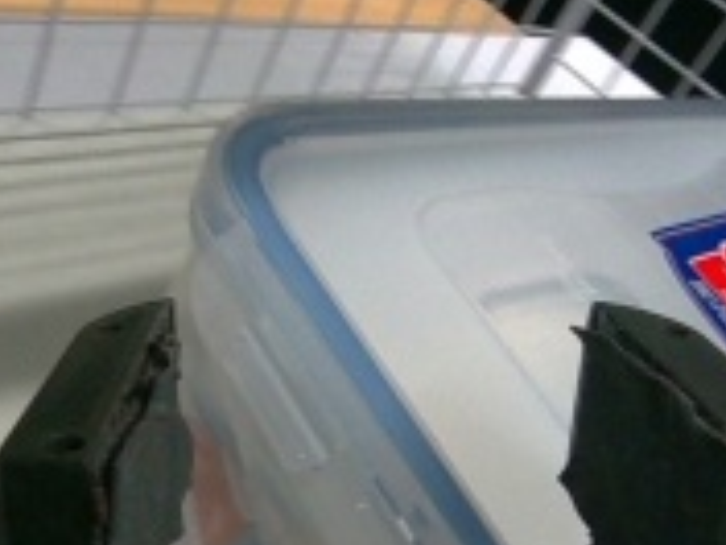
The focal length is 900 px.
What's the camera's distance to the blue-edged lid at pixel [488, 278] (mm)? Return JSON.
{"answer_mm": 157}
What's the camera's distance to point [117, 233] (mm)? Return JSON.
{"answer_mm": 212}
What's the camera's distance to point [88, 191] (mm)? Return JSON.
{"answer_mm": 219}
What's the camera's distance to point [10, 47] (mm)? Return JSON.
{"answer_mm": 253}
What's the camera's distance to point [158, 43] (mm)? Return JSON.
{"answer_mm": 295}
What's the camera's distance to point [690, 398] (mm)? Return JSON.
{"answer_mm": 86}
